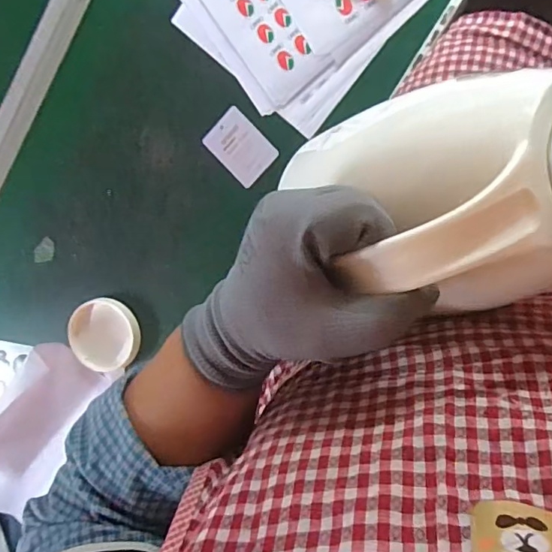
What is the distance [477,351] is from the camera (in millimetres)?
249

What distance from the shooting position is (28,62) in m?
0.56

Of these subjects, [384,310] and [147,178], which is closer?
[384,310]

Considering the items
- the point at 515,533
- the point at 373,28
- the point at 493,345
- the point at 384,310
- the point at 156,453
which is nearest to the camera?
the point at 515,533

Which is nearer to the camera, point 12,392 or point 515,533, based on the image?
point 515,533

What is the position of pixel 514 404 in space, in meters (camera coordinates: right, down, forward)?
(0.109, 0.059, 0.210)

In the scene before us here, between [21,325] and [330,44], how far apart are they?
0.45m

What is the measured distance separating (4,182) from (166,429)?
0.43 m

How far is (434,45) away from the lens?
457 millimetres

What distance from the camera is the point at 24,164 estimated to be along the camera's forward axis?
1.879 feet

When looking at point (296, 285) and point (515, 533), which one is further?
point (296, 285)

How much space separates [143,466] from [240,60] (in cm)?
39.8

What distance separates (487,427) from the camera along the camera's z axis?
20.6 cm

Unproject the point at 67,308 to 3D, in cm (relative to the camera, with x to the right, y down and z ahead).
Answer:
(-22.8, 3.8, 57.0)

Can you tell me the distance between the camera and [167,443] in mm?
277

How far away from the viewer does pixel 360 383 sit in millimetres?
263

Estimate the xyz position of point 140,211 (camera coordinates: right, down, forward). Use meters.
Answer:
(-0.142, -0.067, 0.552)

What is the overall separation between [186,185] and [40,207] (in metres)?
0.17

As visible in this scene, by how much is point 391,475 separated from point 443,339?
0.10 m

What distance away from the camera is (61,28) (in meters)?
0.54

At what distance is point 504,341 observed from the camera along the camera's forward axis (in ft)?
0.83

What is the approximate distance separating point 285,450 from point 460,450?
83 mm

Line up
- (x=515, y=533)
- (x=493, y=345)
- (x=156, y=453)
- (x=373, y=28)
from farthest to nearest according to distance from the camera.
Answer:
(x=373, y=28), (x=156, y=453), (x=493, y=345), (x=515, y=533)
